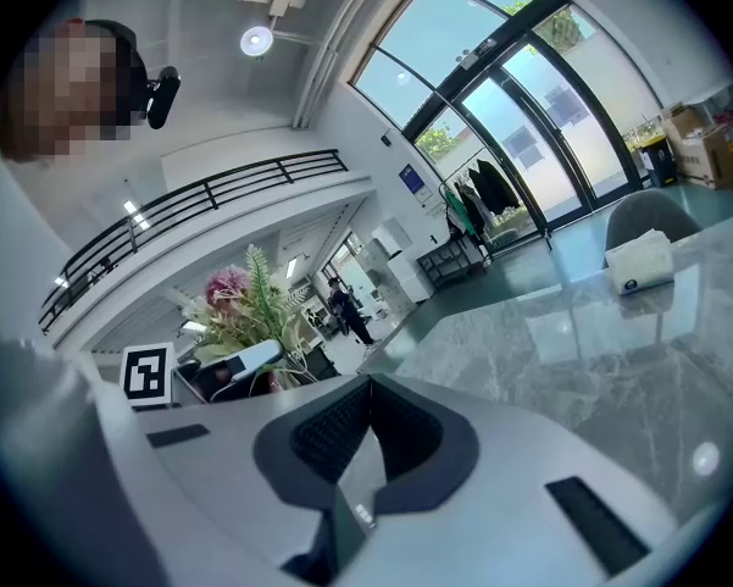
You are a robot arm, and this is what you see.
Question: Relative to the camera, is the bouquet at (244, 308) nearer than the surface at (417, 317)? True or false?
Answer: true

Question: Please report the distance between the lens and the surface at (294, 264). Answer in a sentence.
Answer: That's 4.44 m.

Question: Which is the closer of the two, the surface at (307, 127) or the surface at (332, 267)? Answer in a sentence.
Answer: It looks like the surface at (307, 127) is nearer.

Question: The surface at (532, 276) or the surface at (283, 242), which one's closer? Answer in a sentence.
Answer: The surface at (532, 276) is nearer.

Question: How far does the camera sit from the surface at (403, 210)? Tell me briefly.
Answer: 3.36 m.

